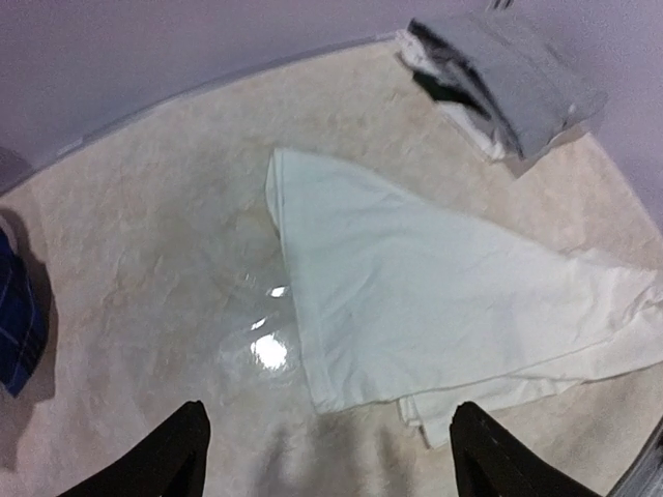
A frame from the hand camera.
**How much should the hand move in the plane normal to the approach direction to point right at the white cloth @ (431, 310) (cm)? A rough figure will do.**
Right 9 centimetres, down 10 centimetres

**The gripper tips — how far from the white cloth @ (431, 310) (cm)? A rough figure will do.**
23 centimetres

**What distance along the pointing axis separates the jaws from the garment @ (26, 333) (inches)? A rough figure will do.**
4 inches

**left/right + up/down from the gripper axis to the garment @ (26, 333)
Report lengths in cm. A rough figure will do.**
Left 28 centimetres, down 9 centimetres

